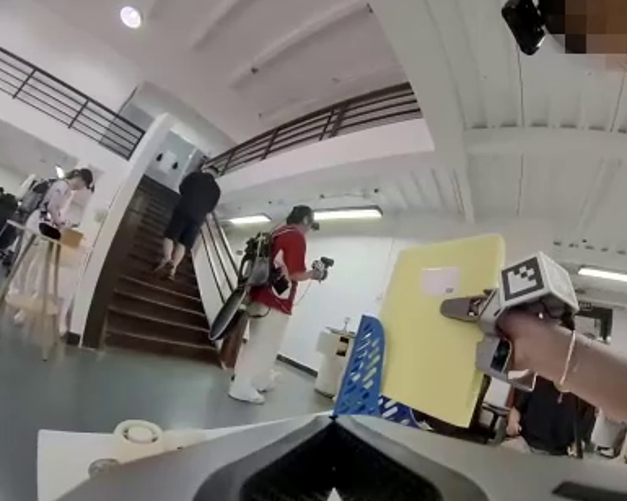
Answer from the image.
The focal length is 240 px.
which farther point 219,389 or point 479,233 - Point 479,233.
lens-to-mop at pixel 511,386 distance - Not found.
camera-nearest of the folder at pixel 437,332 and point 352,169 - The folder at pixel 437,332.
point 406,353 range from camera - 0.4 m.
